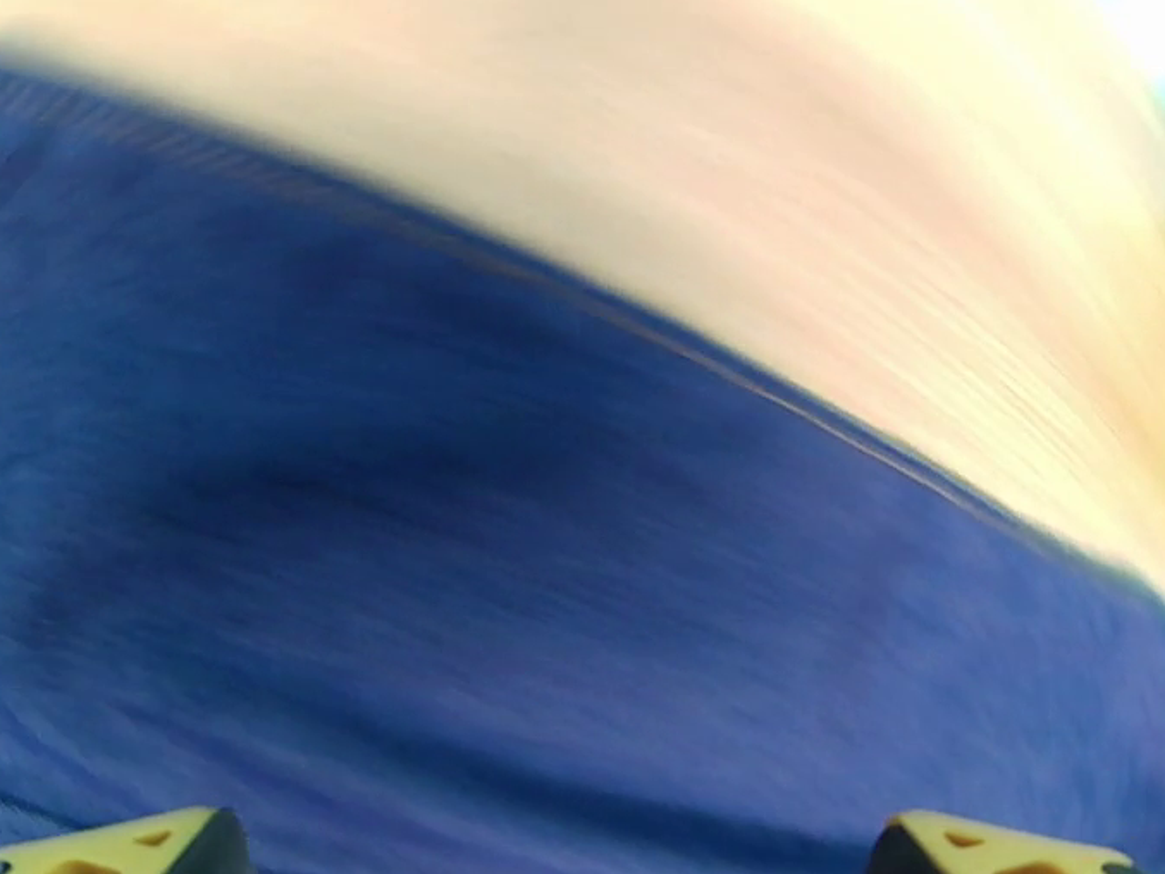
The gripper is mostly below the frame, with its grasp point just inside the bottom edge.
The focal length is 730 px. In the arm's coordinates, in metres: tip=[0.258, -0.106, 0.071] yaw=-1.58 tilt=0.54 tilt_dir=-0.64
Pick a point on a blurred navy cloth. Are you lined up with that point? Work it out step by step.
Blurred navy cloth: at (522, 554)
Spot straight below the gripper: (477, 726)
Gap right in the picture ≈ 0.011 m
Gap up in the picture ≈ 0.036 m
Picture right, in the arm's axes = (cos(yaw), sin(yaw)) = (cos(-1.58), sin(-1.58)) = (-0.009, -1.000)
Picture up, in the arm's axes = (-sin(yaw), cos(yaw)) = (1.000, -0.009)
Move = gap right × picture right + gap up × picture up = 0.011 × (-0.009, -1.000) + 0.036 × (1.000, -0.009) = (0.036, -0.011) m
Target = tip + move = (0.258, -0.106) + (0.036, -0.011) = (0.294, -0.117) m
Distance to move = √(0.036² + (-0.011)²) = 0.038 m
Lined up (within 0.02 m)? 0.038 ≥ 0.02, so no
